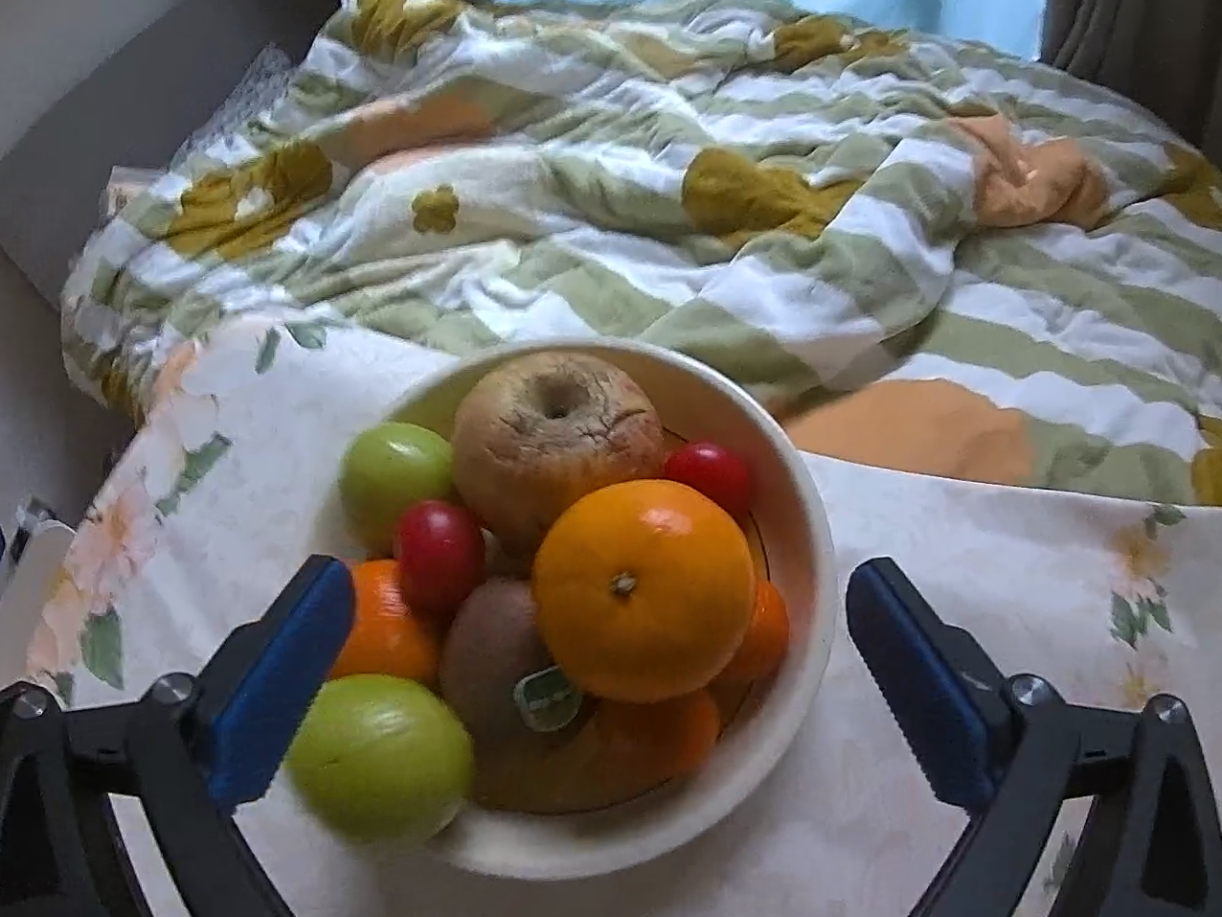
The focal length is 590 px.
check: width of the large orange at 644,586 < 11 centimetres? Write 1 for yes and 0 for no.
1

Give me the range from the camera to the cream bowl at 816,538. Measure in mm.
Approximately 171 millimetres.

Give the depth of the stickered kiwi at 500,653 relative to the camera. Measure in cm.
I'd estimate 15.7 centimetres.

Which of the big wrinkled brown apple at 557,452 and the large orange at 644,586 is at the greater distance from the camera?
The big wrinkled brown apple.

